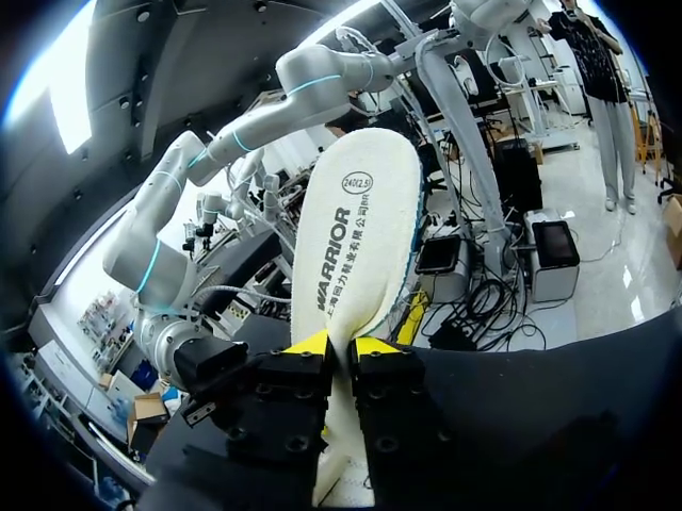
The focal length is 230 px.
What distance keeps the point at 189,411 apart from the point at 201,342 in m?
0.098

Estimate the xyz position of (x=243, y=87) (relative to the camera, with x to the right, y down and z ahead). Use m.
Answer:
(-2.158, -3.519, 3.594)

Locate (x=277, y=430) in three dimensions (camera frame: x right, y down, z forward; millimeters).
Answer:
(-19, 52, 47)

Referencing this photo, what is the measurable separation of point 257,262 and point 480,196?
1.194 meters

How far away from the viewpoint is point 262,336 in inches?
18.82

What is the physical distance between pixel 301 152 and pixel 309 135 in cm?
63.5

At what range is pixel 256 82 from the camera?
365.2 cm

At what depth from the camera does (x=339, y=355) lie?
0.101 metres

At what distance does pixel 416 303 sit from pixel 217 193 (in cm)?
135.9

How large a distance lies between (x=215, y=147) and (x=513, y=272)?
1246mm

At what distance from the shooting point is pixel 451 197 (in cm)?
92.8

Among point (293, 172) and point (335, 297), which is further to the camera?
point (293, 172)

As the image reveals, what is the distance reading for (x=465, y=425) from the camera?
15.2cm

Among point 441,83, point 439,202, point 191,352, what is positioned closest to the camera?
point 191,352

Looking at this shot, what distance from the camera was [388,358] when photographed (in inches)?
3.16

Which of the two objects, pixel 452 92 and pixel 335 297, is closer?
pixel 335 297

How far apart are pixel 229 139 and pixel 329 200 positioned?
42.9cm

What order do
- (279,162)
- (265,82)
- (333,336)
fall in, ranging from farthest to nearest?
(279,162), (265,82), (333,336)

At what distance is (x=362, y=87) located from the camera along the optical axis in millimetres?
521

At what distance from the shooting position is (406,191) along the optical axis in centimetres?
10.0

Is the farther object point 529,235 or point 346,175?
point 529,235

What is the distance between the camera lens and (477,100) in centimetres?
60.1

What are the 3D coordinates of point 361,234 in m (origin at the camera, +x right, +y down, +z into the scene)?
(0.009, -0.007, 0.108)
